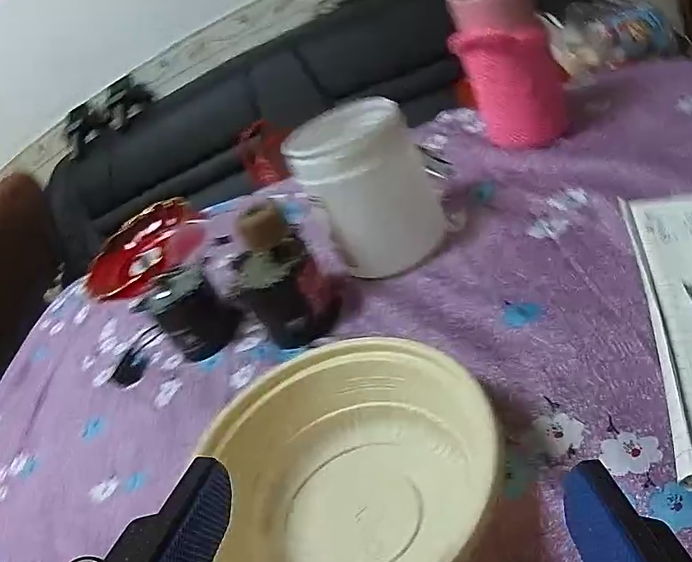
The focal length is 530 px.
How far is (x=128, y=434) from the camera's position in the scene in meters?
0.363

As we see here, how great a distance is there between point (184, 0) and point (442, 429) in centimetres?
163.1

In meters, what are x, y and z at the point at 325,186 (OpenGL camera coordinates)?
(-0.014, 0.061, -0.338)

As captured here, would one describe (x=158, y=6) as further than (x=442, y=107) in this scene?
Yes

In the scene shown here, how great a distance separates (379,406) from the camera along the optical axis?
0.260 m

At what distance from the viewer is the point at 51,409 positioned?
1.480ft

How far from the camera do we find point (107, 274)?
2.053ft

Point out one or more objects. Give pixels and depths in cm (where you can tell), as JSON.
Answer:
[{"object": "cream plastic bowl", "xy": [357, 495], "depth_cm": 23.9}, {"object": "red plate", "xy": [148, 251]}]

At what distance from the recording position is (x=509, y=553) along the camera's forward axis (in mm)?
183

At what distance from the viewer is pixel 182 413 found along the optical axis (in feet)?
1.158

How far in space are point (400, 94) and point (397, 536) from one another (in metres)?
1.250

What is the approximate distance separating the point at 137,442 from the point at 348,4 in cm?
136.6

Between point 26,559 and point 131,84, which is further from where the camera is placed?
point 131,84

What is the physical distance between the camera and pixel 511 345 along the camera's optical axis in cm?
27.0

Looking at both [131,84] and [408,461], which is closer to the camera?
[408,461]

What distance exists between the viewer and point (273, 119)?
1.365 m

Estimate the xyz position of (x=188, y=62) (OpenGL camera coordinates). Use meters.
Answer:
(-0.511, 0.701, -1.537)

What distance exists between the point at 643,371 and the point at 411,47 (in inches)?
48.74
